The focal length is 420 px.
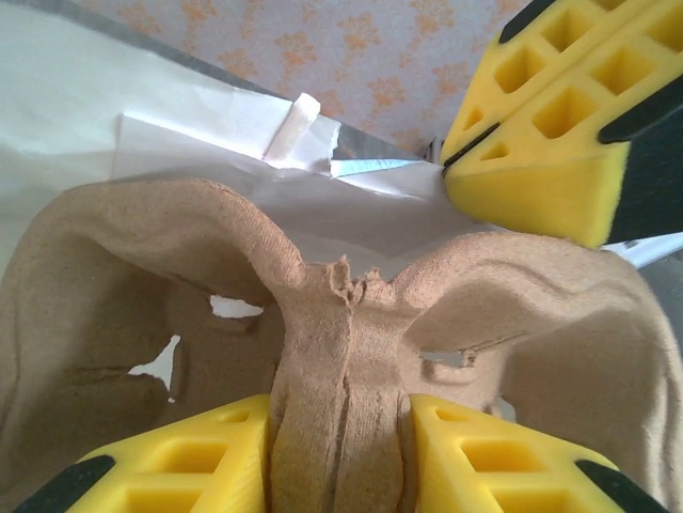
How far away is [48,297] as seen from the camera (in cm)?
10.9

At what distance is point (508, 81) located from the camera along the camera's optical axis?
10.7 centimetres

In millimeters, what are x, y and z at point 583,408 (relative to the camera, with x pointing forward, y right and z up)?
(124, 74, -45)

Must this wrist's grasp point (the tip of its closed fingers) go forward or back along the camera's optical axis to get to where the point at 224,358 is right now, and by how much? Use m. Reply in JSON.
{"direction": "forward", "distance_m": 0.032}

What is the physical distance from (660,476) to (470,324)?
68 mm

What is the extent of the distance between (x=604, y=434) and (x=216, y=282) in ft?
0.392

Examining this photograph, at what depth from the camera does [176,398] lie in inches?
5.09

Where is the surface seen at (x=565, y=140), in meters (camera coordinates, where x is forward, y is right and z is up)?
(0.086, 0.047, 0.024)

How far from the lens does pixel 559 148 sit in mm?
86

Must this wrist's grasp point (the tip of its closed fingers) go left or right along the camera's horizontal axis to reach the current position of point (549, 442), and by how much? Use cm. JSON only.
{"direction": "right", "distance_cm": 3.3}

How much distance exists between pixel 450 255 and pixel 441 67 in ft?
1.834

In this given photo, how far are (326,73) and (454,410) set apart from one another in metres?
0.598

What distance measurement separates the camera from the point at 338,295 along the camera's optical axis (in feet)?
0.241

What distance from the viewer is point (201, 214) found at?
0.085 meters

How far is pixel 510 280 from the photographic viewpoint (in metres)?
0.087

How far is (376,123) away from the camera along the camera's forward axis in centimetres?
65.5

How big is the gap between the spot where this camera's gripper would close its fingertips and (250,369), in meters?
0.038

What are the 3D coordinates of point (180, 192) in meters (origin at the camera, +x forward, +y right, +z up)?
(0.085, -0.032, 0.013)

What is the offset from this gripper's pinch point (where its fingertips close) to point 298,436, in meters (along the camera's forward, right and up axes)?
(-0.022, -0.008, 0.004)

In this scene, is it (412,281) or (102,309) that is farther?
(102,309)

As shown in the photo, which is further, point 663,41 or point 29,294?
point 29,294

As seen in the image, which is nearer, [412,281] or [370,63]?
[412,281]

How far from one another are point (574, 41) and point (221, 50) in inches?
23.53

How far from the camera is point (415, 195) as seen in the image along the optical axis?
107 mm

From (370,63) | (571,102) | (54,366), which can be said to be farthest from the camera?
(370,63)

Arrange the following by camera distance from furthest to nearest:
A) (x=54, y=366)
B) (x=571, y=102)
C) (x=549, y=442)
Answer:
(x=54, y=366) → (x=571, y=102) → (x=549, y=442)

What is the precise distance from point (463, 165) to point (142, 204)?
7.5 cm
